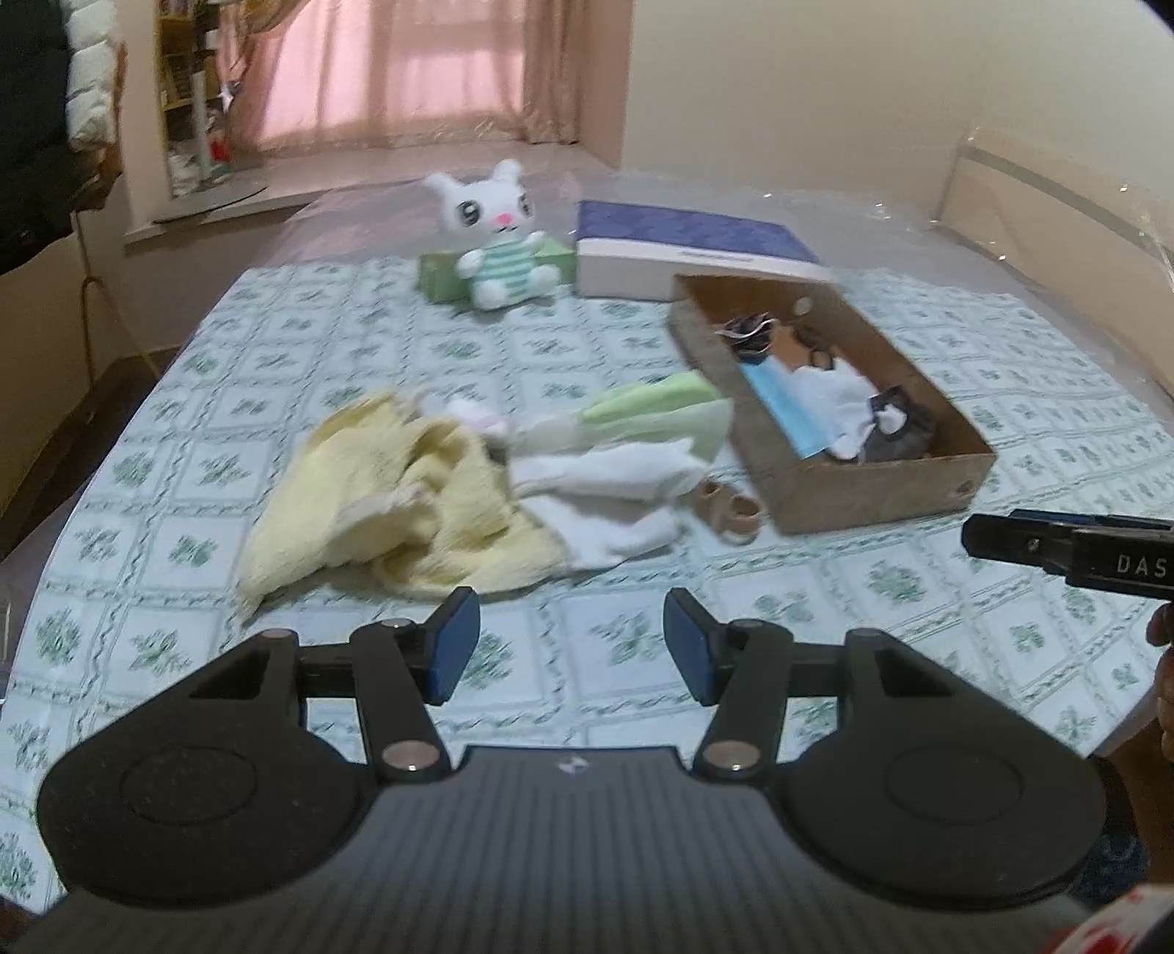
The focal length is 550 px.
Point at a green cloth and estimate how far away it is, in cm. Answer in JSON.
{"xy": [687, 389], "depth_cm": 35.6}
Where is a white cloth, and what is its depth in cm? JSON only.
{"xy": [605, 498], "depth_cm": 36.0}
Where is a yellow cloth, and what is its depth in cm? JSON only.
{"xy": [393, 521], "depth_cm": 30.0}
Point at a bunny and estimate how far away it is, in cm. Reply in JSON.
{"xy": [491, 210], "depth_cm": 57.0}
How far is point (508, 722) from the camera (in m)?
0.266
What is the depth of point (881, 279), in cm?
84.0
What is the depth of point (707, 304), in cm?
61.5
